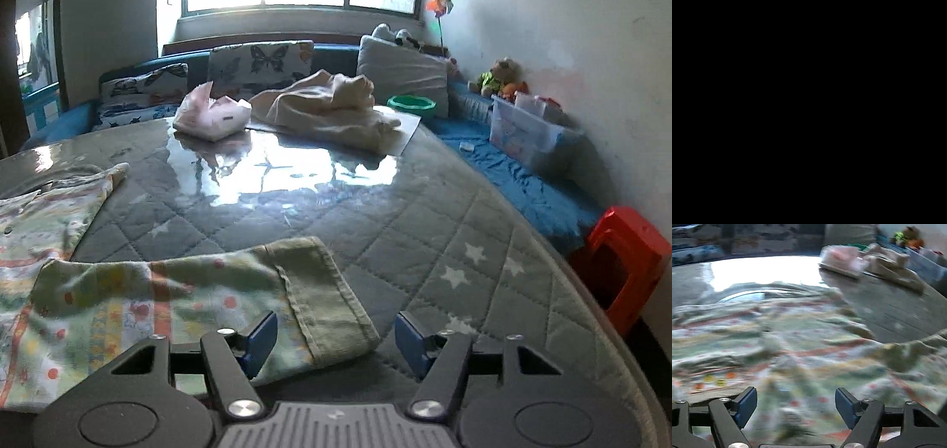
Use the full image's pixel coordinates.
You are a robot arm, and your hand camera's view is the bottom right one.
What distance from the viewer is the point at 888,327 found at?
14.17 inches

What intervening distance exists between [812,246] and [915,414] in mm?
2039

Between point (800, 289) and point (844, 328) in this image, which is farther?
point (800, 289)

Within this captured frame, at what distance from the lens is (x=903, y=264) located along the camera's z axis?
0.590 m

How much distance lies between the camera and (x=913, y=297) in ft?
1.638

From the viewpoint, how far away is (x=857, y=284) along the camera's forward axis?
49.2 centimetres

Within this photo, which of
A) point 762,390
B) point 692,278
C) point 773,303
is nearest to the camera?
point 762,390

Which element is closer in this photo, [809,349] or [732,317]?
[809,349]

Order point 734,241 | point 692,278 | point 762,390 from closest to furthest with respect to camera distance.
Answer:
point 762,390 → point 692,278 → point 734,241

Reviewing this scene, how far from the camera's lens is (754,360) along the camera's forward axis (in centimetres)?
25.6

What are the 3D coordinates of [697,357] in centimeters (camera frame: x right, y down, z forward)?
(-15.3, 2.8, 24.0)

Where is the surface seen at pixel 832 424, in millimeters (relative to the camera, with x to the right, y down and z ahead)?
(25, 91, 190)

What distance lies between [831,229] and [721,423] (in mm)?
2055

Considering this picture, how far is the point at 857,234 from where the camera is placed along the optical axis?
1842 millimetres

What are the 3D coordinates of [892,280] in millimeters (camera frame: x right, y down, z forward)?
(257, -170, 559)

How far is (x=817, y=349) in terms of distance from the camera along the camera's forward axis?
0.291m

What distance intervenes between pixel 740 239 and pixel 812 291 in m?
1.496

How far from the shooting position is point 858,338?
312mm

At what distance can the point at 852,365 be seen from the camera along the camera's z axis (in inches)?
10.69

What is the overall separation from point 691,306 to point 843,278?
0.380 metres

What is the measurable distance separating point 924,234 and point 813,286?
1.868m

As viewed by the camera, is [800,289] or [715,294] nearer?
[715,294]

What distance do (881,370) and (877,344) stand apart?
0.049m
